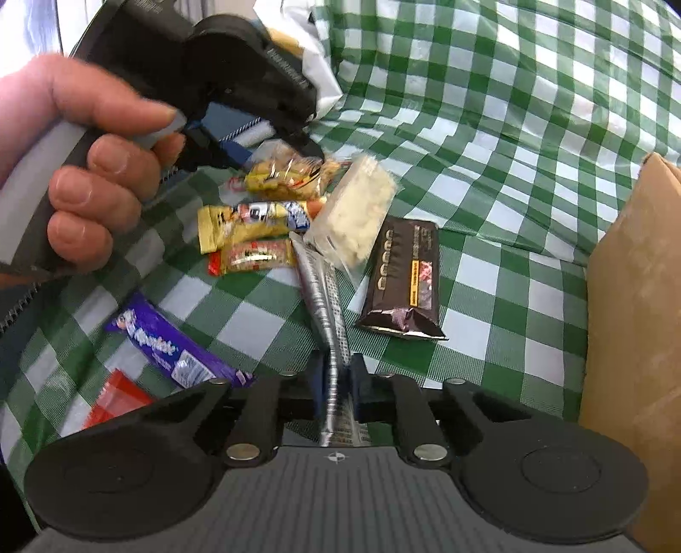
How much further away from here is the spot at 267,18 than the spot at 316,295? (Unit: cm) About 13.8 centimeters.
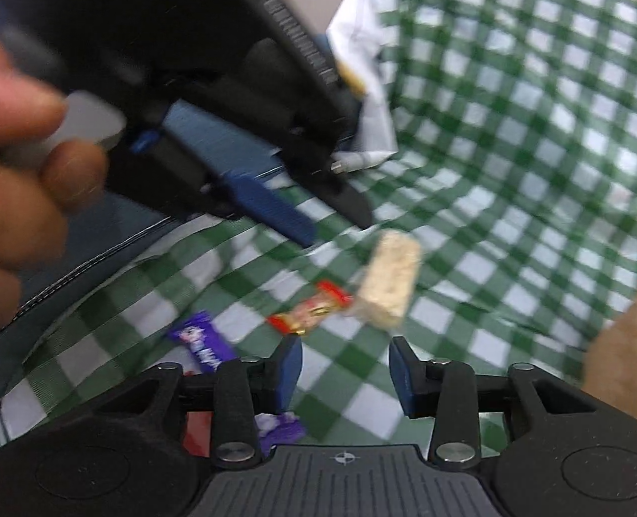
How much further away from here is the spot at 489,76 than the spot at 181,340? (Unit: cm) About 19.3 centimeters.
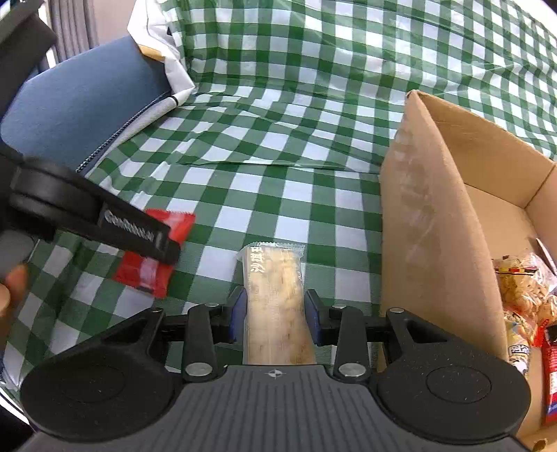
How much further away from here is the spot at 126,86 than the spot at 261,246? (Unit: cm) About 13.6 centimeters.
